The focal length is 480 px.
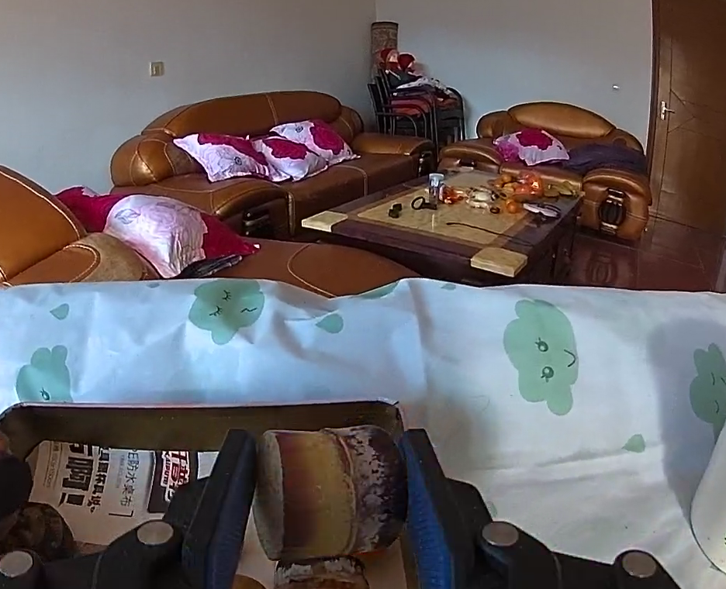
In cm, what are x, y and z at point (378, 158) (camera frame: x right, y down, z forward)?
(11.8, -93.7, 319.4)

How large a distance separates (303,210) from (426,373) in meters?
2.190

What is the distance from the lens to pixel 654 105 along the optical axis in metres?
3.285

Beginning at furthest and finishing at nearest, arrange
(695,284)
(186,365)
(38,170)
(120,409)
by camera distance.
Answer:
(695,284) > (38,170) > (186,365) > (120,409)

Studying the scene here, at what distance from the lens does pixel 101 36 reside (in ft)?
6.757

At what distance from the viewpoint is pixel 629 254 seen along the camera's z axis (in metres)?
2.834

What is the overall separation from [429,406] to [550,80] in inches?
166.32

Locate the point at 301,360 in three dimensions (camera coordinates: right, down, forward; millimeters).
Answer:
(-31, 33, 236)

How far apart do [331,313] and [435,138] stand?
385.4 centimetres

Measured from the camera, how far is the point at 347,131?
3473 millimetres

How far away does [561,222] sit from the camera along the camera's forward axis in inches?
70.92

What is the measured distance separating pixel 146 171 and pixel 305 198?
845 millimetres

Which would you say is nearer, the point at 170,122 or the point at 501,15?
the point at 170,122

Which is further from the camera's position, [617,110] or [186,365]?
[617,110]

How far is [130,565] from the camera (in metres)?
0.062

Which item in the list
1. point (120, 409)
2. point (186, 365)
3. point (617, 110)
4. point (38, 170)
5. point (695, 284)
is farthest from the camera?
point (617, 110)

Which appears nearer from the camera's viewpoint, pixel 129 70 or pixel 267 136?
pixel 129 70

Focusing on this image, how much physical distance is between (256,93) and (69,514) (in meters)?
3.410

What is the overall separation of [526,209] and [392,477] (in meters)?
1.891

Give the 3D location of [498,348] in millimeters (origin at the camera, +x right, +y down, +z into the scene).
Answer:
(71, 28, 243)

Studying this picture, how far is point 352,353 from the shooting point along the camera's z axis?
9.50 inches

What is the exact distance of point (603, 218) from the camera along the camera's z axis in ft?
9.468

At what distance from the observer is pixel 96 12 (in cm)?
198.1
